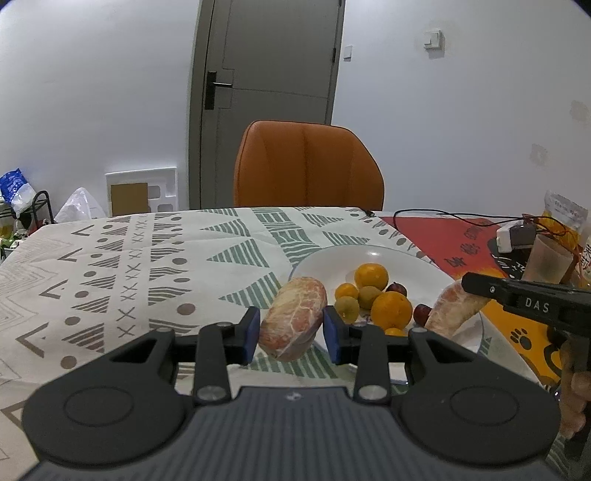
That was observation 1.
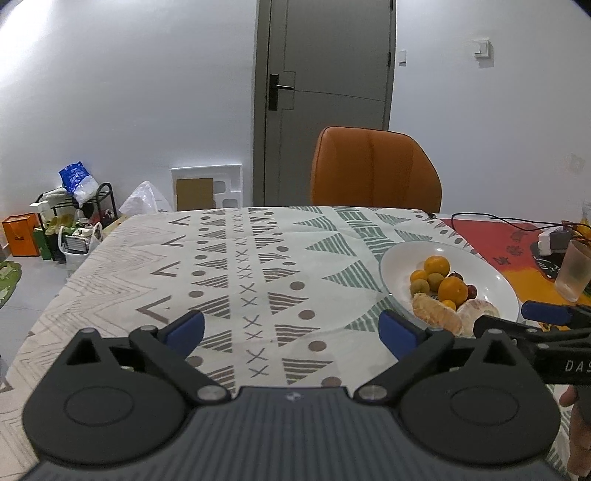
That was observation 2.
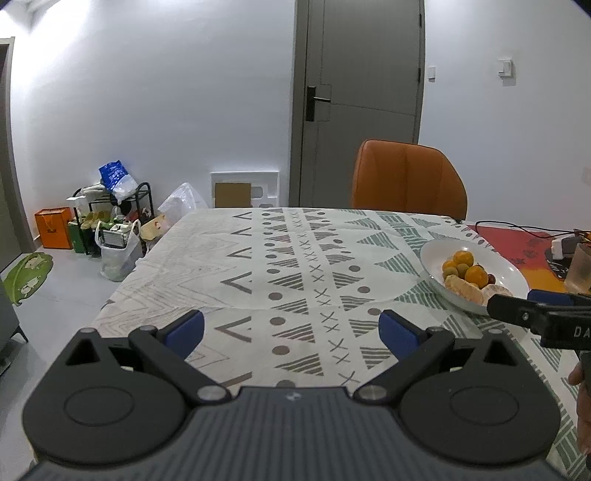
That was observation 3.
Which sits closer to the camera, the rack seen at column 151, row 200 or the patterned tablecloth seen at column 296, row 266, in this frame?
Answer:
The patterned tablecloth.
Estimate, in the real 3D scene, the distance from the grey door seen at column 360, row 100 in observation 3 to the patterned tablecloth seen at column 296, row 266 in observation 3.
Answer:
158.7 cm.
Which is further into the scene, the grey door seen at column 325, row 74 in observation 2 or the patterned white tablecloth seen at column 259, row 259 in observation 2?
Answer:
The grey door.
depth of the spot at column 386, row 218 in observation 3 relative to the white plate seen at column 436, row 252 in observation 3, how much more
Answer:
18.9 cm.
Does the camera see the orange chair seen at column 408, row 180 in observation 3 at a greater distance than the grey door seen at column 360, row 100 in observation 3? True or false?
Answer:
False.
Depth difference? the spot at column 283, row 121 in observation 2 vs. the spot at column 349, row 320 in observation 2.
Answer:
127.4 cm.
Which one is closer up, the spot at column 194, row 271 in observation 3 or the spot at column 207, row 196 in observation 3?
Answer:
The spot at column 194, row 271 in observation 3.
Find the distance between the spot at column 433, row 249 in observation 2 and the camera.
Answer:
38.8 cm.
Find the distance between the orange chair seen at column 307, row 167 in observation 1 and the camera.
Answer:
79.8 cm.
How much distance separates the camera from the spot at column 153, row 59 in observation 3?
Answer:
133.5 cm.
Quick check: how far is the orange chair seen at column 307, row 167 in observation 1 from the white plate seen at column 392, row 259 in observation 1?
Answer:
53.6 cm.
